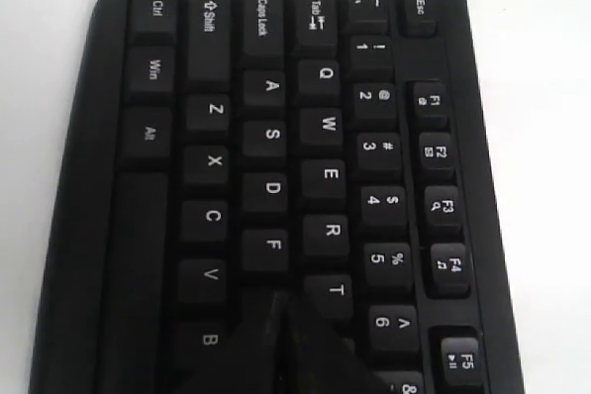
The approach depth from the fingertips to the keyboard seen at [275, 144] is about 2.3 inches.
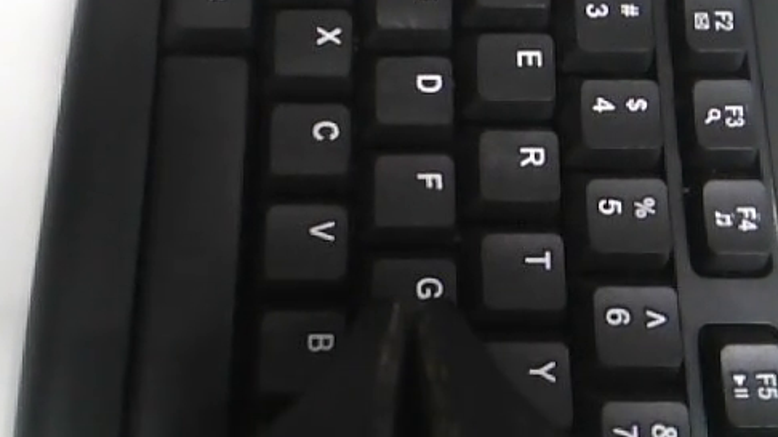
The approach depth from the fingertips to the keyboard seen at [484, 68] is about 1.7 inches.
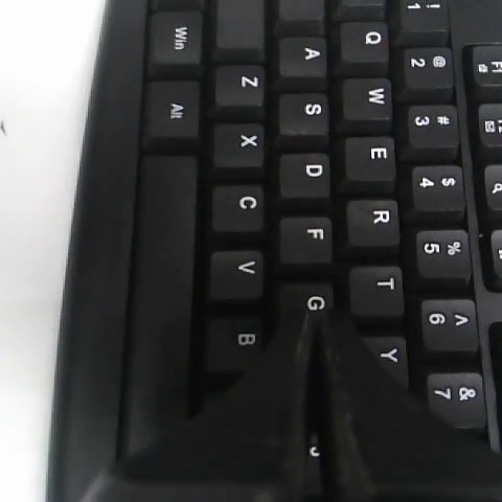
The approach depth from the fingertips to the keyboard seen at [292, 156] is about 1.8 inches.
